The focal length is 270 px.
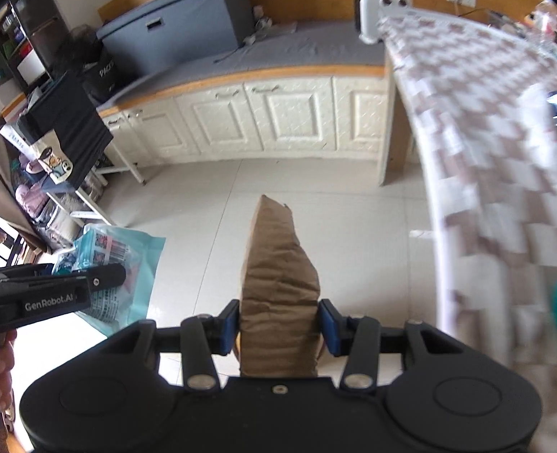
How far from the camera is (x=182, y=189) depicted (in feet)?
4.264

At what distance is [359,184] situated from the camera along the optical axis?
109.2cm

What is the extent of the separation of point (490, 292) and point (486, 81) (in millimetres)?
341

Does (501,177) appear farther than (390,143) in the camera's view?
No

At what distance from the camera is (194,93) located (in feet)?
3.217

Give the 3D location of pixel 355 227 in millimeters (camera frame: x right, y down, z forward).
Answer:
(290, 1, 988)

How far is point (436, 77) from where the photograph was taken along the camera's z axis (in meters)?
0.268

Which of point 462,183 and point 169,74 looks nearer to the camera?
point 462,183

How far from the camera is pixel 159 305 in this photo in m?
0.973

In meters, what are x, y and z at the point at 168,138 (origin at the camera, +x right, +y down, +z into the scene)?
(-0.566, -0.455, 1.244)

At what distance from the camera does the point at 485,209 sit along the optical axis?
0.151 m

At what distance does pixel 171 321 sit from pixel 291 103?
0.963m

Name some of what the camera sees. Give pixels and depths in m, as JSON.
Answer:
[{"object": "wrapper", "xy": [143, 265], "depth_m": 0.207}]

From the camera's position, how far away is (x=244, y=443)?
3.7 centimetres

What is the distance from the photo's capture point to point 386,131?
2.758ft

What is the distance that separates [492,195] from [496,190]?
0.011 meters

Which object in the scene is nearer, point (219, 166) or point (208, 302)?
point (208, 302)

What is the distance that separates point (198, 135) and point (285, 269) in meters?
1.238
